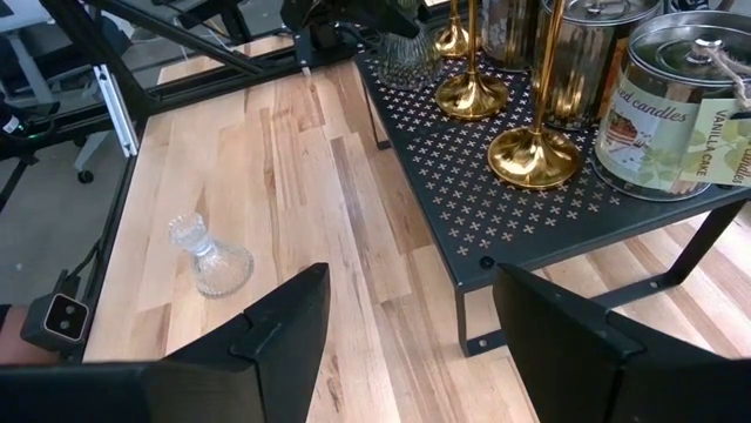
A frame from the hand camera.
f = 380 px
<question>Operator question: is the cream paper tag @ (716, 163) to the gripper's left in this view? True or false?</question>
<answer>false</answer>
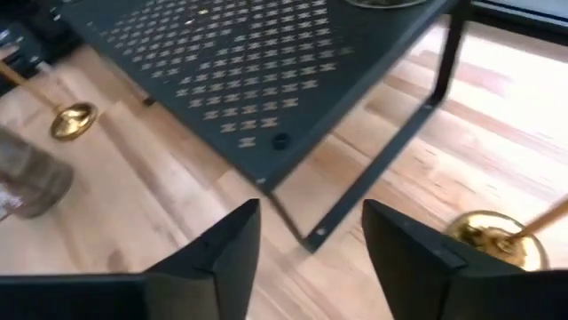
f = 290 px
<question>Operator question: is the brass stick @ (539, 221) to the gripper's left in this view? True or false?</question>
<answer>false</answer>
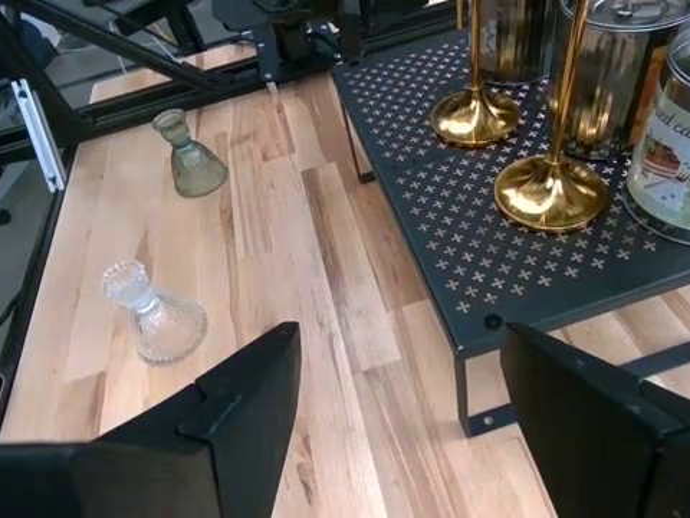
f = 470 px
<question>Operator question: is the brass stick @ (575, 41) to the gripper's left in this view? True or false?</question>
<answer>false</answer>
